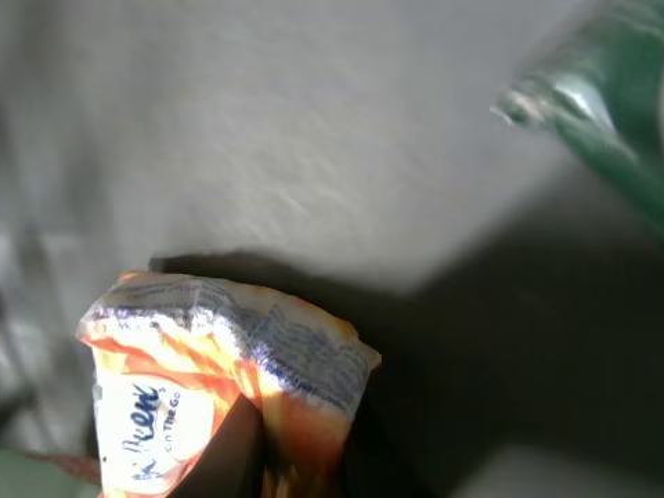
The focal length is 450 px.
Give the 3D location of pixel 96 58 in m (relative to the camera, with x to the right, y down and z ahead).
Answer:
(-0.054, -0.043, 0.098)

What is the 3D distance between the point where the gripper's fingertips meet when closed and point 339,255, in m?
0.034

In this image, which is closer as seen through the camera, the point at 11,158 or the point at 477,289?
the point at 477,289

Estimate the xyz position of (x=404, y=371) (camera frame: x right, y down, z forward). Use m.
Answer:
(0.015, 0.026, 0.097)

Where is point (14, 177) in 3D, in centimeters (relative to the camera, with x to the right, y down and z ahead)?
(-8.8, -2.0, 11.6)

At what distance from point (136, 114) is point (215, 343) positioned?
56mm

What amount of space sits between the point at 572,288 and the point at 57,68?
0.121m

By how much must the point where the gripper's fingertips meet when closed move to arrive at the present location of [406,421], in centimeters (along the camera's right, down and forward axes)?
(2.5, 0.4, 0.6)

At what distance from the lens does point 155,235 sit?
0.354 feet

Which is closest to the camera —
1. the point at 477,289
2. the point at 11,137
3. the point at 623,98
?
the point at 623,98

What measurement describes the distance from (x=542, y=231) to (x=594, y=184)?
0.035ft

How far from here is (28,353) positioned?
139 millimetres

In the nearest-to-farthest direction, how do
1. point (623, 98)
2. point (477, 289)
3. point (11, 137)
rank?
point (623, 98)
point (477, 289)
point (11, 137)

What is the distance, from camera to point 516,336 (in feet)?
0.291

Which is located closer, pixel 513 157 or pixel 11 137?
pixel 513 157

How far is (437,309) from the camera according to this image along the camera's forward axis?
0.301ft

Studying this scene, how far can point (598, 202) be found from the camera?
0.078m

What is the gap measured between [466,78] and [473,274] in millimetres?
35

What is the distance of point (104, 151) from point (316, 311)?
6.6 centimetres

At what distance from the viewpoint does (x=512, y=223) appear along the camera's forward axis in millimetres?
83

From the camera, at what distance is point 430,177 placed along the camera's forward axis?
0.280 feet

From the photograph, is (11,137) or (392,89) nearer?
(392,89)

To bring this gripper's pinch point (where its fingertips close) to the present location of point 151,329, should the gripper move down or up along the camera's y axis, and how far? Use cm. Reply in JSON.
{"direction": "up", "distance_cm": 1.7}

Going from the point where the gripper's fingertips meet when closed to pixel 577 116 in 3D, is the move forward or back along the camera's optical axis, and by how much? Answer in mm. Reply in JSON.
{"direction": "back", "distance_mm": 24}

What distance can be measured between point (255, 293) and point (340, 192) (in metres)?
0.027

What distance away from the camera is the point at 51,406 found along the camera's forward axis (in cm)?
14.3

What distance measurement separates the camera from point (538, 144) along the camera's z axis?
7.8 cm
